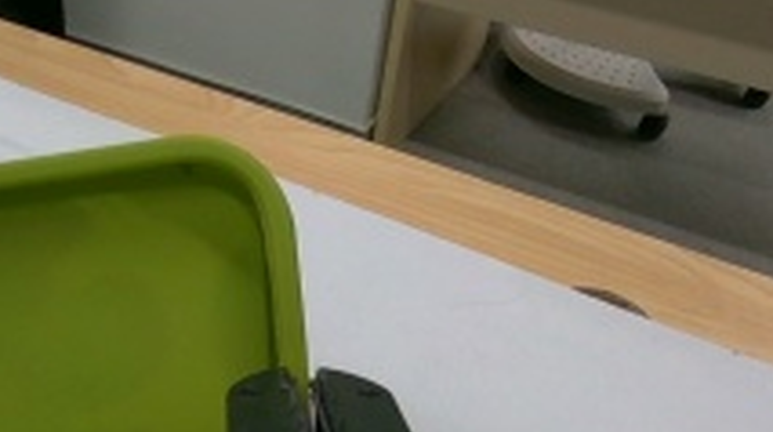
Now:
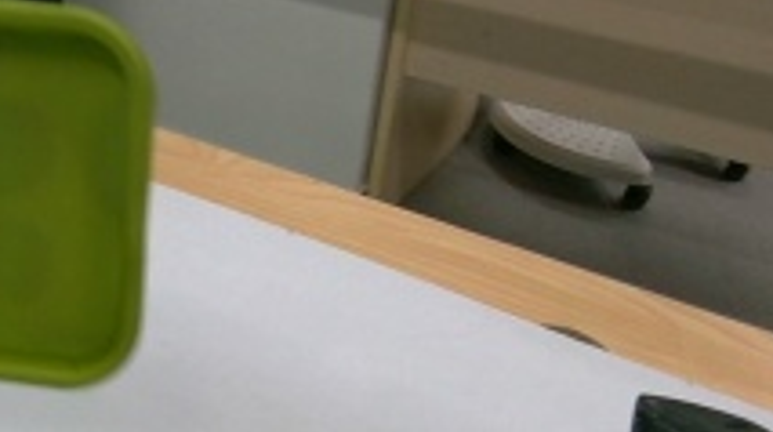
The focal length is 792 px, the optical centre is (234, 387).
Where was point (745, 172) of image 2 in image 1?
[766, 99]
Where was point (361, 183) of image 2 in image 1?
[369, 116]
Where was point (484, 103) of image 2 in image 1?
[496, 30]
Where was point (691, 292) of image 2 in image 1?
[706, 226]
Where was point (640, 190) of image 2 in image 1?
[657, 120]
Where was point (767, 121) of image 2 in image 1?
out of view
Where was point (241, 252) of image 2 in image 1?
hidden
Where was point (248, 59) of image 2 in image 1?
out of view
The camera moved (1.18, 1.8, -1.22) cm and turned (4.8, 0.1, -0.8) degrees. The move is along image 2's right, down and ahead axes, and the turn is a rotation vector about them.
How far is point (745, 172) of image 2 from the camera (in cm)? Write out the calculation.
In image 1: (766, 99)
Lens distortion: small
Corrected for the turn = (766, 99) rotated by (-4.8, -0.1, 0.8) degrees = (754, 180)
Disparity in x = 754 - 745 = 9 px, too small to triangulate
Depth by eye ~ 184.7 cm
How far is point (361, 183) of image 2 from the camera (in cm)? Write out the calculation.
In image 1: (369, 116)
Lens distortion: small
Corrected for the turn = (369, 116) rotated by (-4.8, -0.1, 0.8) degrees = (368, 190)
Disparity in x = 368 - 361 = 7 px, too small to triangulate
Depth by eye ~ 155.2 cm
